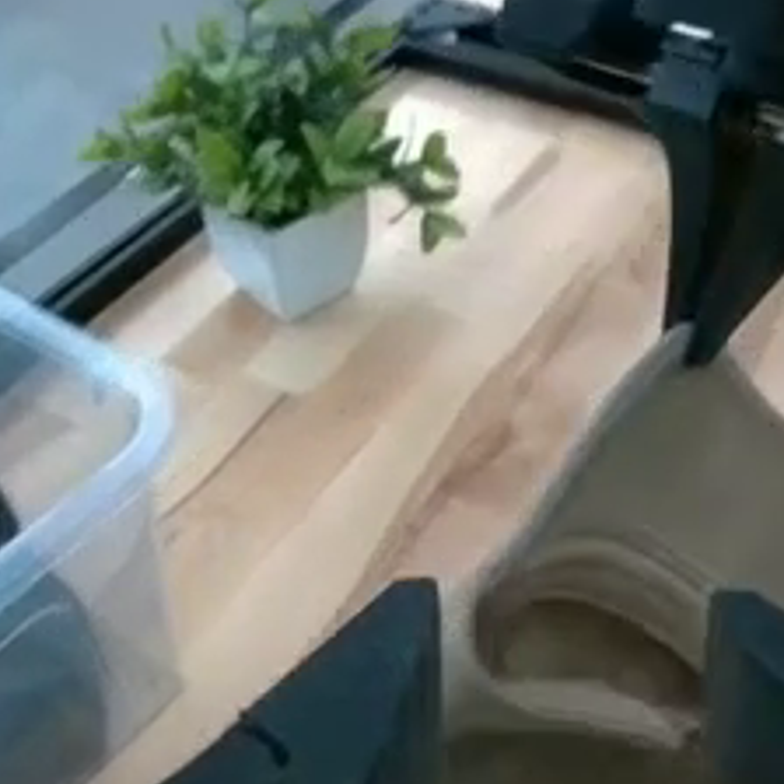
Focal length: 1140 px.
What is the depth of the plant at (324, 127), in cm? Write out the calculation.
True size ≈ 15.9 cm
Edges: (166, 59), (459, 185)
Apparent size = sqrt((459 - 166)^2 + (185 - 59)^2) = 319 px
Distance = focal length * true size / apparent size = 1140 * 15.9 / 319 = 56.8 cm
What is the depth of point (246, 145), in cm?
53.3
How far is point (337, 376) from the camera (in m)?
0.603
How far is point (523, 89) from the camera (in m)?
0.804
